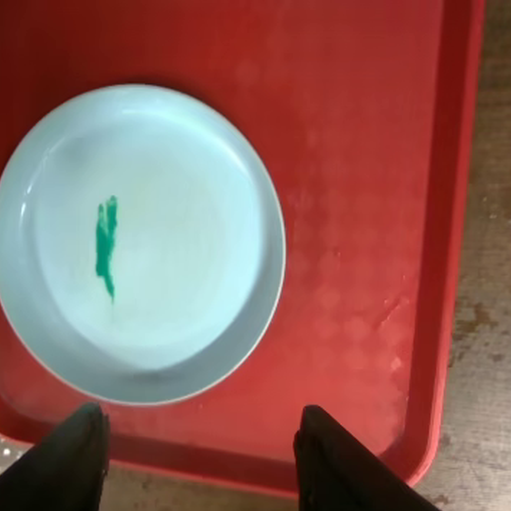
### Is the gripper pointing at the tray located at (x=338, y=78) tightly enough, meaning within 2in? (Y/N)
N.

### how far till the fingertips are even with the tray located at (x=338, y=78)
20.2cm.

